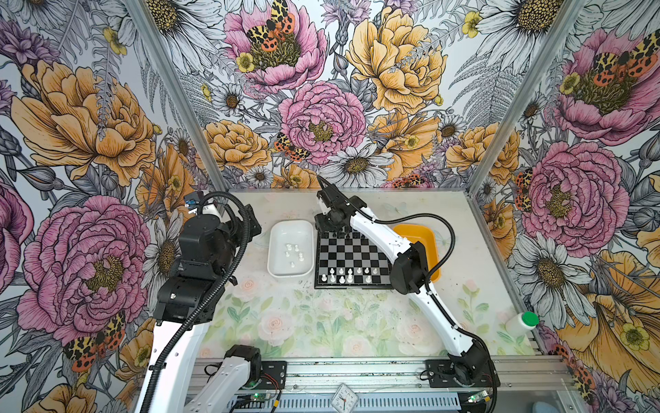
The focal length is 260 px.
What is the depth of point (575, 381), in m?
0.739
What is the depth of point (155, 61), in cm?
82.2
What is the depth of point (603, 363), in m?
0.665
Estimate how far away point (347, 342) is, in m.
0.811
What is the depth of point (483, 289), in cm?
93.2
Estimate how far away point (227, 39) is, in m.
0.814
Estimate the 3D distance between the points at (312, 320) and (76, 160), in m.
0.728
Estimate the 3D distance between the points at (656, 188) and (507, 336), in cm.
53.3
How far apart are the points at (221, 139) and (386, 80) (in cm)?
69.4
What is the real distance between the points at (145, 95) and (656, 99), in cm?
128.3
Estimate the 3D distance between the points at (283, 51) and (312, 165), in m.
0.456
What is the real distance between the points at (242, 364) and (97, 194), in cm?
53.1
